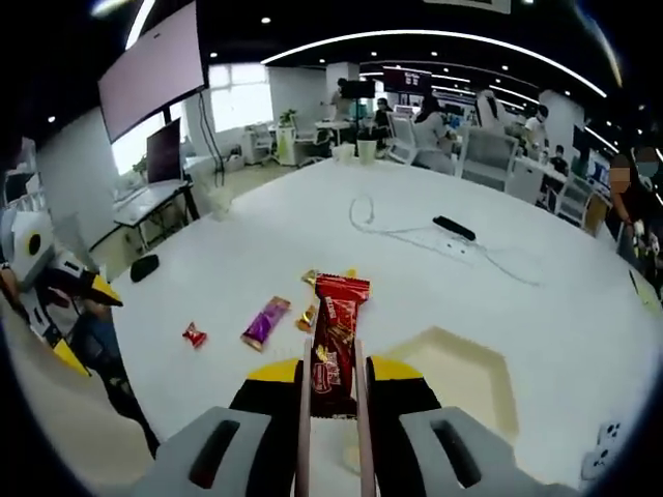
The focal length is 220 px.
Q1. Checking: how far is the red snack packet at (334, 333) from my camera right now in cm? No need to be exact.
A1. 13 centimeters

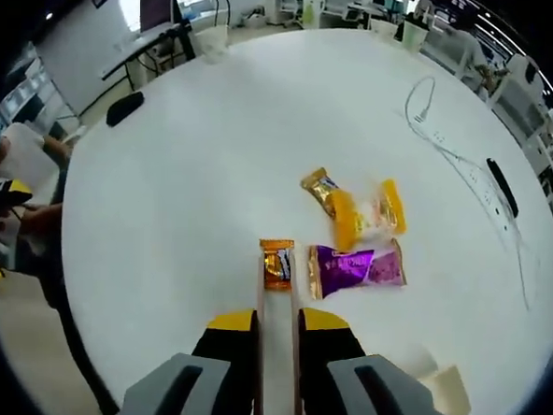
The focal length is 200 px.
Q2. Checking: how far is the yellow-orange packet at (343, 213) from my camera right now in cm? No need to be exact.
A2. 15 centimeters

